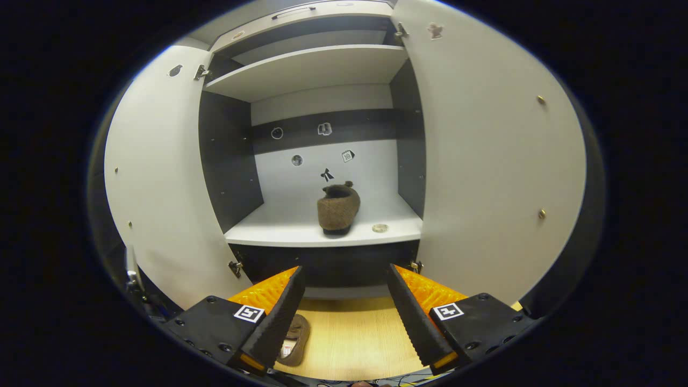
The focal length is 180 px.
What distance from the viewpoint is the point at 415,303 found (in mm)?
76

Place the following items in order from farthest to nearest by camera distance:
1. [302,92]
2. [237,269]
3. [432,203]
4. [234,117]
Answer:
1. [302,92]
2. [234,117]
3. [237,269]
4. [432,203]

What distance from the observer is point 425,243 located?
0.315 m

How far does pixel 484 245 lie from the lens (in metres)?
0.145

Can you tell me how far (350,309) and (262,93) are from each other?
2.776ft

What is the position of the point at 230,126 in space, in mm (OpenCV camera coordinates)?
(-345, -243, 388)

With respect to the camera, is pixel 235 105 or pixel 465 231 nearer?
pixel 465 231

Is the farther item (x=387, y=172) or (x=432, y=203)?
(x=387, y=172)

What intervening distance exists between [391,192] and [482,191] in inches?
16.90

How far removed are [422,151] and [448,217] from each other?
0.165 metres

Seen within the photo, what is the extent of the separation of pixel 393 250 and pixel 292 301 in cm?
50.3

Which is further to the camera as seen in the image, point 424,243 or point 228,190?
point 228,190

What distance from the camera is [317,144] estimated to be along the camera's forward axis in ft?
1.769

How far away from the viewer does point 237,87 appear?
318 mm

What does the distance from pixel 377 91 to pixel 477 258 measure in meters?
0.601

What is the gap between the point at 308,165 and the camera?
56.0 centimetres

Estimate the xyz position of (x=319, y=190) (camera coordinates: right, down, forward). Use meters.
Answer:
(-0.089, -0.027, 0.584)

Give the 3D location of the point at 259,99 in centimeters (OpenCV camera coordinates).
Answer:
(-31.2, -40.8, 46.9)

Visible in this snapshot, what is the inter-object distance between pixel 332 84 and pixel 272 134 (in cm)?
28.6

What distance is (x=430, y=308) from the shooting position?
0.227 ft

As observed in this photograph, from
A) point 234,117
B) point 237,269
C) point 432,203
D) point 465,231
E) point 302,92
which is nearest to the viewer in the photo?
point 465,231

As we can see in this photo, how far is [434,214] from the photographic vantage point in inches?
10.90

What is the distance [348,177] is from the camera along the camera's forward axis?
572 millimetres
